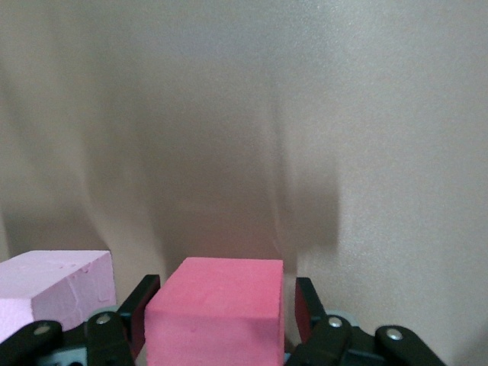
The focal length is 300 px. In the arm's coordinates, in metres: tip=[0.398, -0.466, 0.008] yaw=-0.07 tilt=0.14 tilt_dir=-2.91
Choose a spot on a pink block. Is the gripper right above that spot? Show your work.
Pink block: pixel (216, 314)
Spot straight below the gripper: (227, 297)
Gap right in the image ≈ 0.003 m
Gap up in the image ≈ 0.014 m, ignoring height (the point only appears below the landing spot because of the viewpoint)
Image right, in the arm's axes = (cos(yaw), sin(yaw)) = (cos(-0.07), sin(-0.07)) = (0.998, -0.070)
Image up, in the arm's axes = (-sin(yaw), cos(yaw)) = (0.070, 0.998)
Move = gap right × image right + gap up × image up = 0.003 × (0.998, -0.070) + 0.014 × (0.070, 0.998) = (0.004, 0.014) m
New position = tip + move = (0.398, -0.466) + (0.004, 0.014) = (0.402, -0.452) m
Length of the move = √(0.004² + 0.014²) = 0.015 m
Lined up (within 0.02 m)? 0.015 < 0.02, so yes
